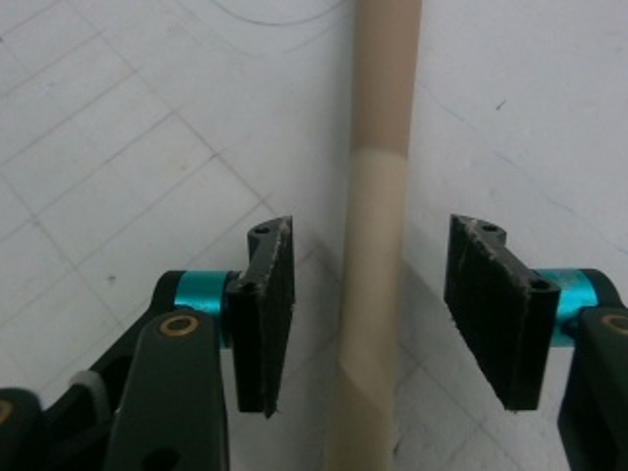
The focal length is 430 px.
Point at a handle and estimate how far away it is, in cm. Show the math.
Position in the image: (377, 224)
Edge pixels: (346, 233), (400, 237)
Size in pixels = √((400 - 346)² + (237 - 233)²) = 54 px
Actual size ≈ 1.3 cm
Distance = focal length · actual size / size in pixels = 430 · 1.3 / 54 = 10.4 cm
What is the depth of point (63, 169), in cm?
11.4
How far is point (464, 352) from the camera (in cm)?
10.1
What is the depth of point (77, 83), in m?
0.12
